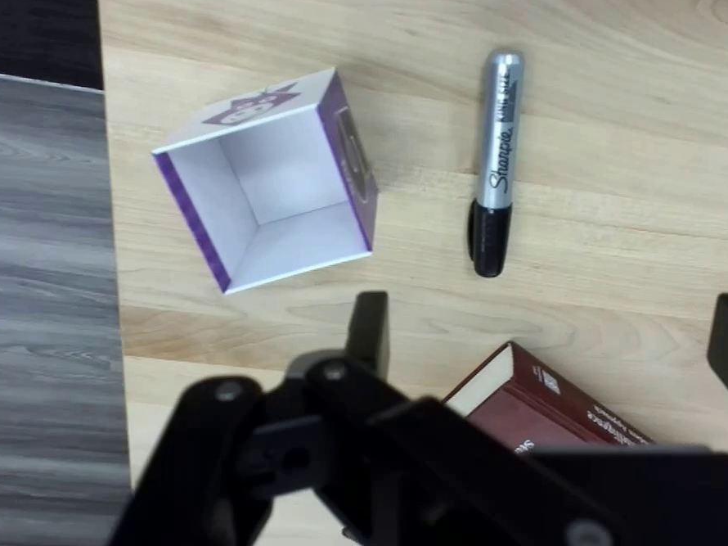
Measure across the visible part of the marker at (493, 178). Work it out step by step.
Physical size ≈ 13.9 cm
Opposite edges: (483, 276), (507, 50)
Size in the image = sqrt((507 - 483)^2 + (276 - 50)^2) = 227 px
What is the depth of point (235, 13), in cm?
32.4
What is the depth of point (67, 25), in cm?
112.8
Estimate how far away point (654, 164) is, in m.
0.377
